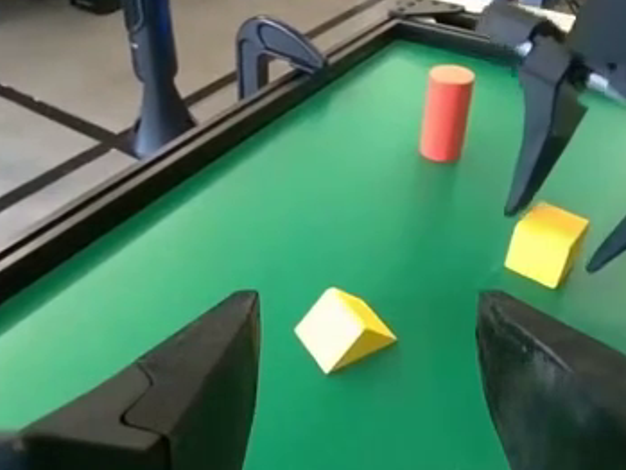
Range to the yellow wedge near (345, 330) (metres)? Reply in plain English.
From where the picture was taken, the yellow wedge near (345, 330) is about 0.267 metres away.
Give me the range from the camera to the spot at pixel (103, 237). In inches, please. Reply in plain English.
The camera sees the spot at pixel (103, 237) at a depth of 13.5 inches.
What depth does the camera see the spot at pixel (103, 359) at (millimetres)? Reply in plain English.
The spot at pixel (103, 359) has a depth from the camera of 277 millimetres.
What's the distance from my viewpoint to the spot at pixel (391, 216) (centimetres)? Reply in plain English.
The depth of the spot at pixel (391, 216) is 36.0 centimetres.
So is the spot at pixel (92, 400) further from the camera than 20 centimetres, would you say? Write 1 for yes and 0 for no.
0
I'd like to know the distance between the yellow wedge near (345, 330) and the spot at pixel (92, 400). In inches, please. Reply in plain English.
The estimated distance from the spot at pixel (92, 400) to the yellow wedge near (345, 330) is 8.2 inches.
